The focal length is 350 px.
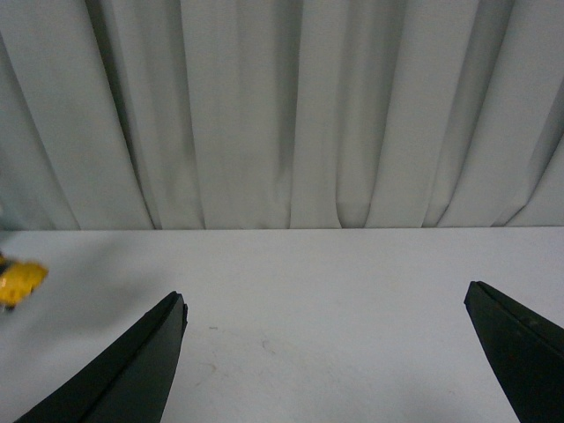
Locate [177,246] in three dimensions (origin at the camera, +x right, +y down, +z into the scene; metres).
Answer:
(-0.168, 0.049, 0.562)

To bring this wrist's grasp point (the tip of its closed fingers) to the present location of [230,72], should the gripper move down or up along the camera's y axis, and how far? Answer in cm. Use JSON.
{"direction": "up", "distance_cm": 19.9}

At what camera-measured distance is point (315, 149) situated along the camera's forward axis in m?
0.484

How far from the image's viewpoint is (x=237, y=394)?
347 millimetres

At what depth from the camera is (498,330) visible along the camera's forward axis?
8.7 centimetres

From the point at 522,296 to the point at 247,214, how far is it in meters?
0.408

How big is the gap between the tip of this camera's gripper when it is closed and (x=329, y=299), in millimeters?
374

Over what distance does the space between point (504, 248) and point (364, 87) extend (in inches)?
13.44

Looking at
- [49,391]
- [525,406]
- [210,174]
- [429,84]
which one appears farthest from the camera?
[210,174]

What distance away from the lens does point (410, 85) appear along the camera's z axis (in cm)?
42.8

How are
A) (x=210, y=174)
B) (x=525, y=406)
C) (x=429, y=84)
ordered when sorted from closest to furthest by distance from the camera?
(x=525, y=406) → (x=429, y=84) → (x=210, y=174)

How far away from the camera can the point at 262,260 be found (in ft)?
1.744

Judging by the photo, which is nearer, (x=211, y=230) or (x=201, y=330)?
(x=201, y=330)

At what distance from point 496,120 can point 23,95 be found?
0.628m

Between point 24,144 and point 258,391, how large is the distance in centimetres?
47.6

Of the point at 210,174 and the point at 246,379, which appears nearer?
the point at 246,379

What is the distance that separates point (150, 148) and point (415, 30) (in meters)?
0.374

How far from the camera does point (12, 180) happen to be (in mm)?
544

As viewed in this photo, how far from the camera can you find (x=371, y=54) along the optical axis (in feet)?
1.408

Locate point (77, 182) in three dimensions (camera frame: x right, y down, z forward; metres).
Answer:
(-0.315, -0.051, 0.538)

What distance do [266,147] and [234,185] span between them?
8.2 cm

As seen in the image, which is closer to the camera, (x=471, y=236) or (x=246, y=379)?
(x=246, y=379)

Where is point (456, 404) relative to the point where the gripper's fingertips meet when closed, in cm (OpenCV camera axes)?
(16.0, 16.0, 23.6)

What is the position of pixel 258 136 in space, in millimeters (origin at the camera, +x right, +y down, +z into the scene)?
(-33, -110, 485)

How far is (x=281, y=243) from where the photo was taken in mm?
566

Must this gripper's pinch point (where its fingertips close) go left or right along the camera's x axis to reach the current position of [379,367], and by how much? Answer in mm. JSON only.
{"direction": "right", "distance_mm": 96}

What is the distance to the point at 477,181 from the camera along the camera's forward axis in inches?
20.47
